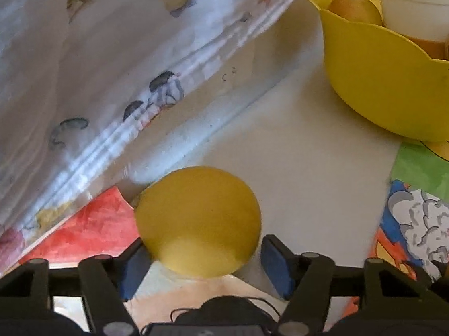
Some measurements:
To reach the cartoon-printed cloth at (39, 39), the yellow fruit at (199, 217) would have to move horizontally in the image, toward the left.
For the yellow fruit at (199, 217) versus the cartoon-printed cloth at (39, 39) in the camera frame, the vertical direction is down.
